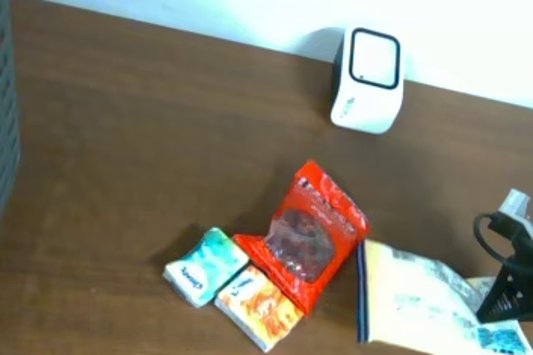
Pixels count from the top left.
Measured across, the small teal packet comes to 48 millimeters.
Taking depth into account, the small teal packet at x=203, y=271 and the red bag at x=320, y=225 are 143 millimeters apart.
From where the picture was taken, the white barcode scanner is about 657 millimeters away.
